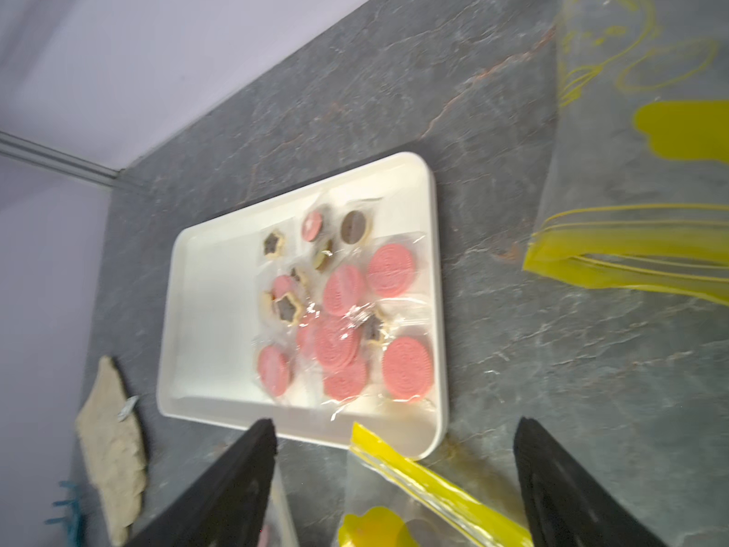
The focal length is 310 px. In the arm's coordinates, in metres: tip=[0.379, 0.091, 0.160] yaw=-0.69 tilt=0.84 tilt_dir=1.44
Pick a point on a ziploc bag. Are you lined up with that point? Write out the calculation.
Ziploc bag: pixel (404, 507)
Going straight down, the gripper lands at: (497, 383)
Offset right in the image ≈ -0.064 m
Offset up in the image ≈ -0.079 m
Image right, in the arm's axes = (cos(yaw), sin(yaw)) = (cos(-0.69), sin(-0.69)) = (0.771, -0.637)
Image up, in the arm's axes = (-sin(yaw), cos(yaw)) = (0.637, 0.771)
Move = offset right * image right + offset up * image up = -0.064 * (0.771, -0.637) + (-0.079) * (0.637, 0.771) = (-0.100, -0.020) m
Goal = tip + move = (0.379, 0.091) + (-0.100, -0.020) = (0.279, 0.071) m
Length of the move = sqrt((-0.100)^2 + (-0.020)^2) = 0.102 m
Lined up (within 0.02 m)? 0.102 >= 0.02, so no
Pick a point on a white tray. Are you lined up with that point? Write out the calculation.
White tray: pixel (208, 391)
Going straight down, the gripper lands at: (497, 383)
Offset right in the image ≈ -0.353 m
Offset up in the image ≈ -0.034 m
Image right, in the arm's axes = (cos(yaw), sin(yaw)) = (cos(-0.69), sin(-0.69)) = (0.771, -0.637)
Image up, in the arm's axes = (-sin(yaw), cos(yaw)) = (0.637, 0.771)
Move = offset right * image right + offset up * image up = -0.353 * (0.771, -0.637) + (-0.034) * (0.637, 0.771) = (-0.294, 0.199) m
Goal = tip + move = (0.379, 0.091) + (-0.294, 0.199) = (0.085, 0.290) m
Length of the move = sqrt((-0.294)^2 + 0.199^2) = 0.355 m
Lined up (within 0.02 m)? 0.355 >= 0.02, so no
